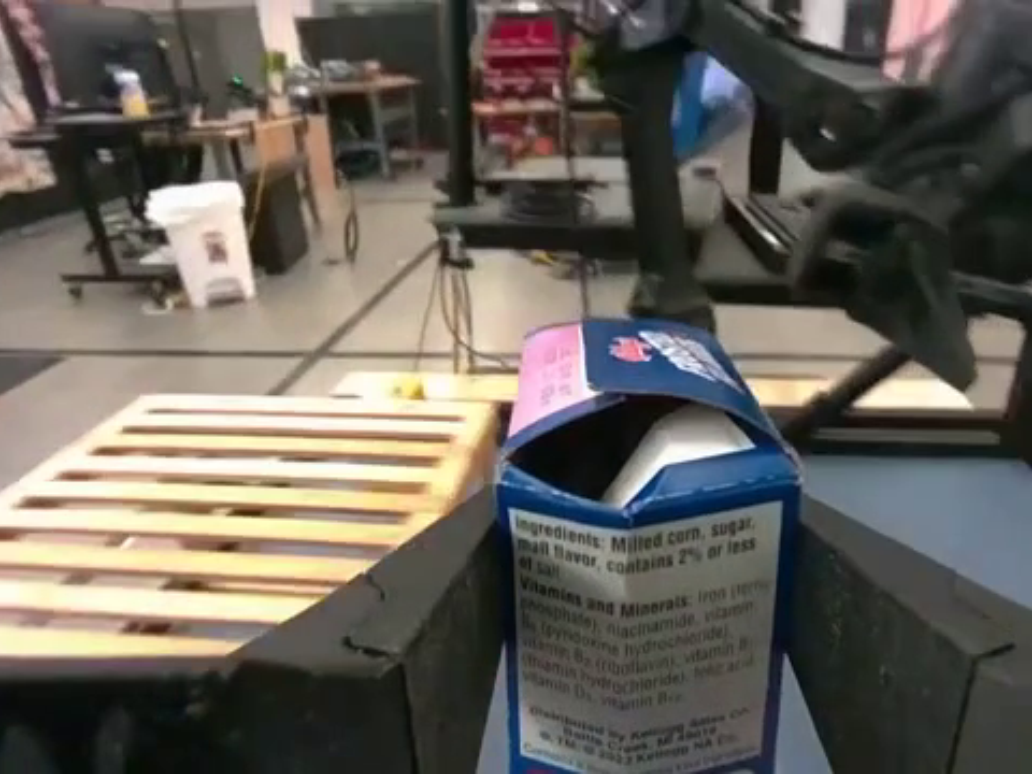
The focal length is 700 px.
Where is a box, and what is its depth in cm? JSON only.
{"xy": [648, 465], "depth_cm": 9.0}
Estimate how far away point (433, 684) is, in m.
0.066
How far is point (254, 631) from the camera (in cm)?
28.6
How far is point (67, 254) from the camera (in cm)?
476.4
